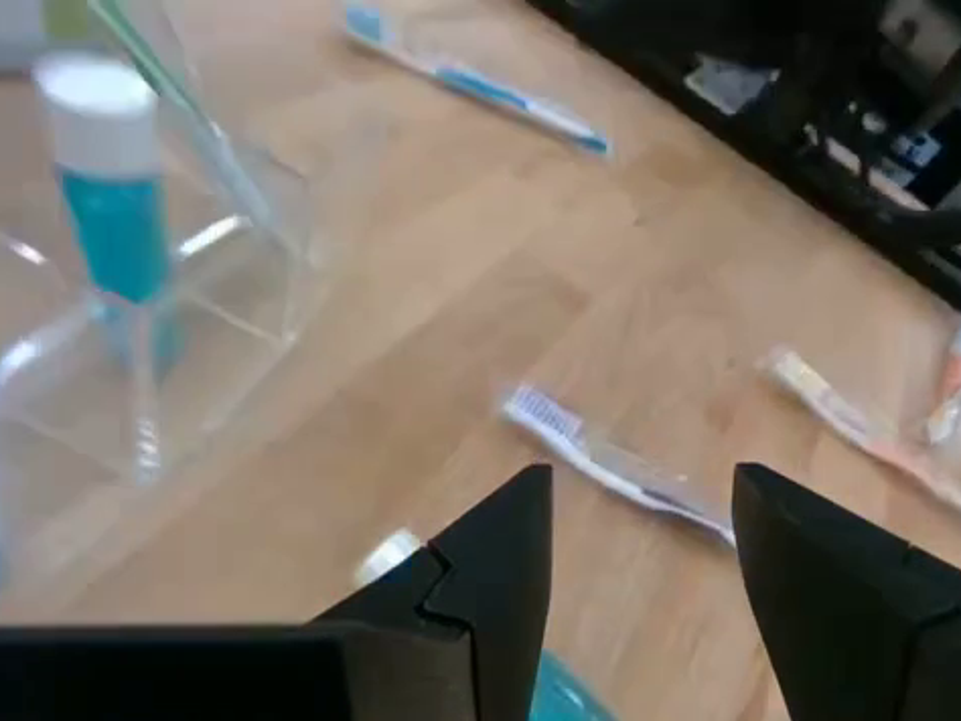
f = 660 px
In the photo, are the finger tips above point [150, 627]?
yes
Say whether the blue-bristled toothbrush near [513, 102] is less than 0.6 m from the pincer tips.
yes
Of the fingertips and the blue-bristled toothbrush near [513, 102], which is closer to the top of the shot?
the blue-bristled toothbrush near [513, 102]
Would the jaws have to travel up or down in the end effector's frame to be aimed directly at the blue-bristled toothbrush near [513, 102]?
up
